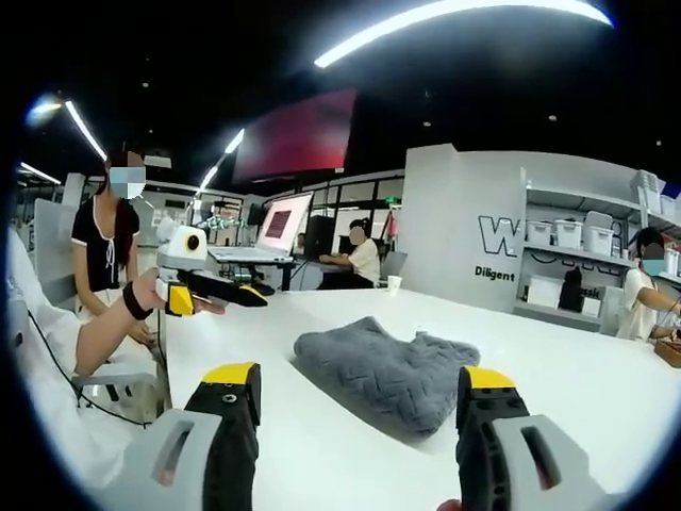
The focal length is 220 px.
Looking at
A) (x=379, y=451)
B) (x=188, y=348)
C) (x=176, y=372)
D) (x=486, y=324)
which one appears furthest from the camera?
(x=486, y=324)

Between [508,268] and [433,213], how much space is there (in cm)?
117.9

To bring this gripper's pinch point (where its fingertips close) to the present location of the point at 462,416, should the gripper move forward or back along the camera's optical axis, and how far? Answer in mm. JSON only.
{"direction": "back", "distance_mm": 59}

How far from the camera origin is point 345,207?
451.0 cm

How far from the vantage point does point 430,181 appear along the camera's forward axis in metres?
2.732

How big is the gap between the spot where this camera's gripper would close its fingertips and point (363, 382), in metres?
0.132

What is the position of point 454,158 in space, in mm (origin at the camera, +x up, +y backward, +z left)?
(1434, -2523, -1372)

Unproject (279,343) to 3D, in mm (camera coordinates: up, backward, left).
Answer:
(-143, -384, 134)

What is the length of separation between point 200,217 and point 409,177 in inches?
187.52

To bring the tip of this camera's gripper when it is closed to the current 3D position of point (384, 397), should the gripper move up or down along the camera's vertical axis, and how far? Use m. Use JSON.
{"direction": "down", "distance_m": 0.086}

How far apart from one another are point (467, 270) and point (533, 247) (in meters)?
1.006

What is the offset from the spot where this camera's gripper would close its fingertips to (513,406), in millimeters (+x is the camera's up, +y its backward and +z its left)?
(5, 74, -47)

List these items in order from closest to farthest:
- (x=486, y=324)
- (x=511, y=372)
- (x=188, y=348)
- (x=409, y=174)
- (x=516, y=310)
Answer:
(x=188, y=348), (x=511, y=372), (x=486, y=324), (x=516, y=310), (x=409, y=174)

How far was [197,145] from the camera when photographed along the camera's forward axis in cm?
314.9

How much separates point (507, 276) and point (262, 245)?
2.545m

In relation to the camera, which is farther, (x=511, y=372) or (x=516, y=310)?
(x=516, y=310)

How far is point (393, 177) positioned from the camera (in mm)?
3788

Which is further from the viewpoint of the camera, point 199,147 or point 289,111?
point 199,147

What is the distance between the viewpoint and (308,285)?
7.984 feet

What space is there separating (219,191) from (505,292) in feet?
21.034

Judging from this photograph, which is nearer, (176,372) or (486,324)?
(176,372)

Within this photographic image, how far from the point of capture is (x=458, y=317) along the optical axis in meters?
0.741

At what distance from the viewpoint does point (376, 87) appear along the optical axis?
6.234ft

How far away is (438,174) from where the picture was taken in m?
2.657

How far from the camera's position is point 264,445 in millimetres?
148

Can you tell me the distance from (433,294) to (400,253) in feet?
2.546

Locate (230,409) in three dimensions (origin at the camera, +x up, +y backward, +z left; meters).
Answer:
(-0.053, -0.062, 0.045)
